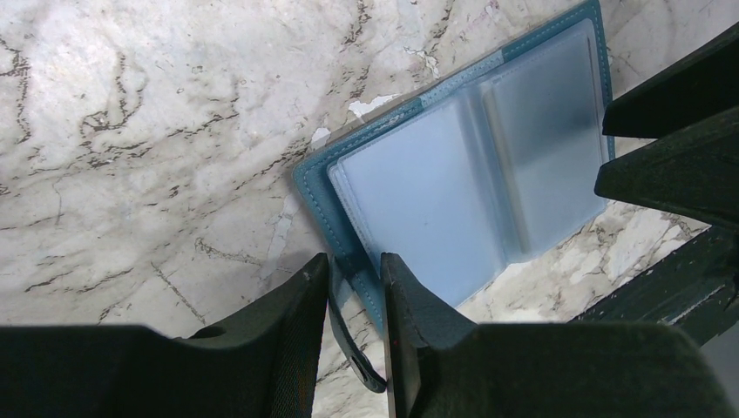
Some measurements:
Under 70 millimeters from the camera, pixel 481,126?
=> nope
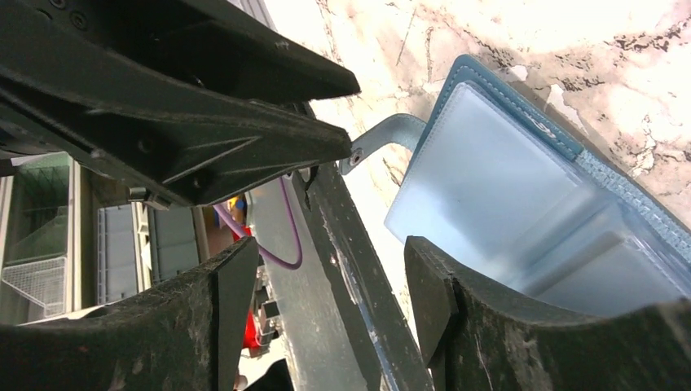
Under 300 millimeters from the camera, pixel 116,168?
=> yep
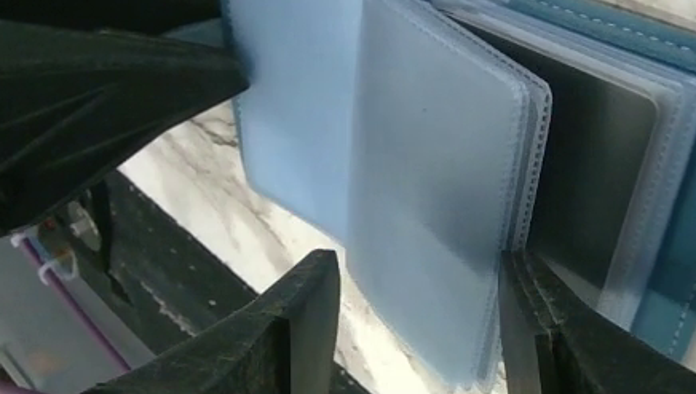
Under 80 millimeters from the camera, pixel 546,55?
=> nope
